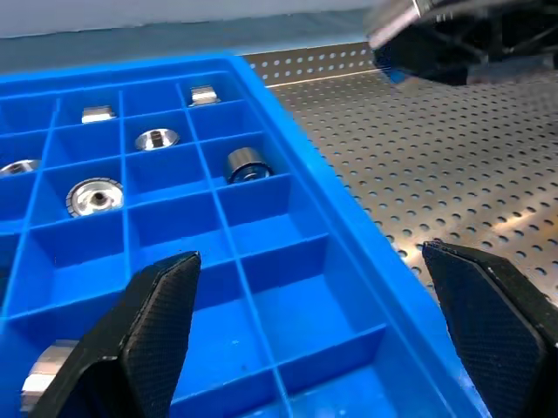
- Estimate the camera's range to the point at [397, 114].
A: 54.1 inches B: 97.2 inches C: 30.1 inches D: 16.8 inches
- D: 16.8 inches
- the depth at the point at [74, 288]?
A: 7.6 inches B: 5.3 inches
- A: 7.6 inches
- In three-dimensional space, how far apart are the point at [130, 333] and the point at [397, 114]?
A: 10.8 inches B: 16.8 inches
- B: 16.8 inches
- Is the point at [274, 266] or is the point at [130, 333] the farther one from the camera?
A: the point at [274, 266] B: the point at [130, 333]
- A: the point at [274, 266]
